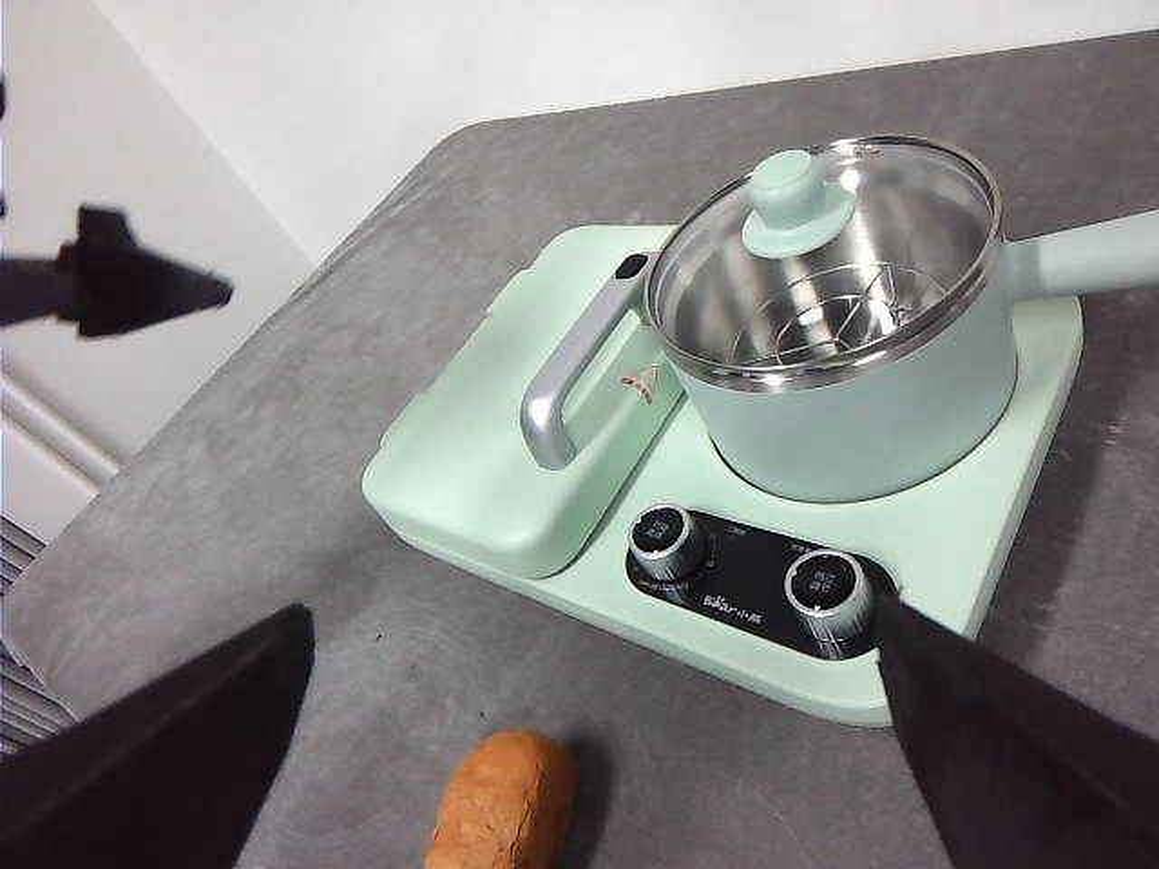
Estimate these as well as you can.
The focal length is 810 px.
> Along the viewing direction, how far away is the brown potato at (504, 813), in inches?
14.4 inches
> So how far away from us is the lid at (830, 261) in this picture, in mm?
365 millimetres
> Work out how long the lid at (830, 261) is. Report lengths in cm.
15.3 centimetres
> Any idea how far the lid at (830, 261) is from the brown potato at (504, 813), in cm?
28.6 centimetres
